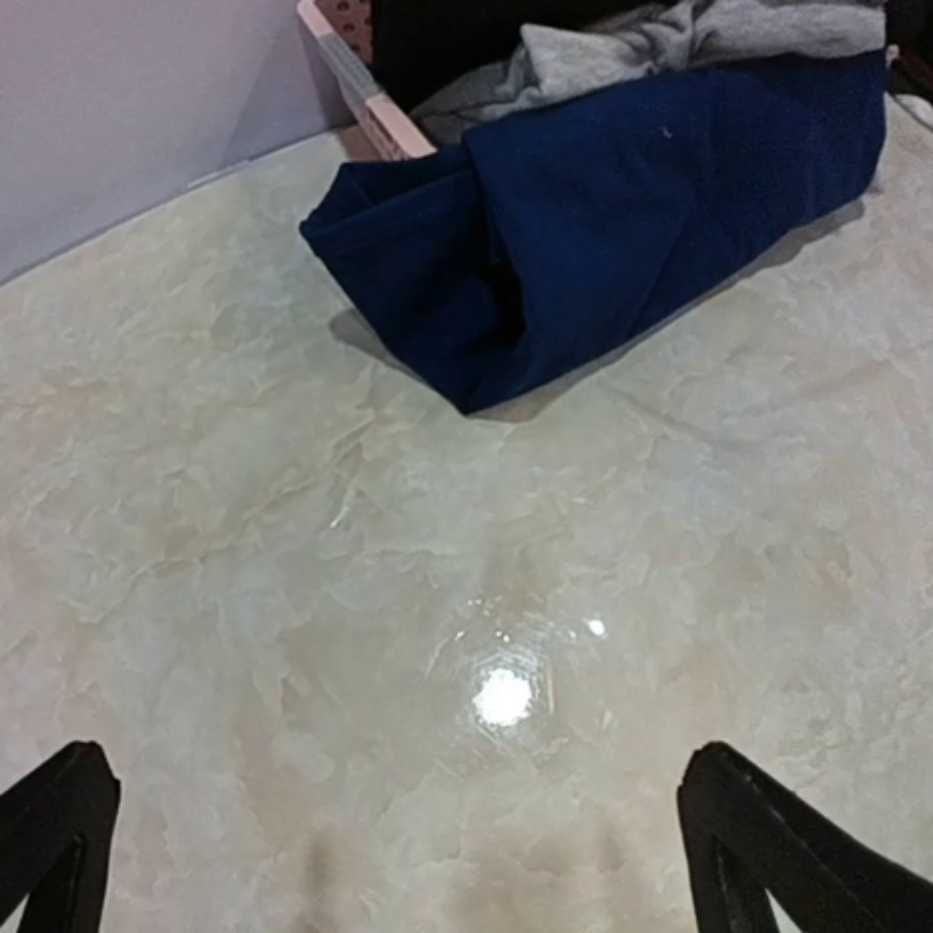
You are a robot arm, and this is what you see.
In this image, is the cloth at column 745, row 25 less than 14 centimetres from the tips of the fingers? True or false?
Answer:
false
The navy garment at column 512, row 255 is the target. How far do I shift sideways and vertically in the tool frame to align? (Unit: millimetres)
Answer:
right by 42 millimetres; up by 48 millimetres
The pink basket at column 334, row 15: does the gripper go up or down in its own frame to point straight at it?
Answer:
up
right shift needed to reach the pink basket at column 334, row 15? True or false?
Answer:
false
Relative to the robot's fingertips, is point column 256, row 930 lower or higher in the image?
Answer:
lower
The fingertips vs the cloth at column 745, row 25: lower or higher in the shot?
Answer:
lower
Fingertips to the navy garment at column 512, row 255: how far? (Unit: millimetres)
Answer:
193 millimetres
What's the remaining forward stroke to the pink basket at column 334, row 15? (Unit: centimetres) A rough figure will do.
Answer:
35 centimetres
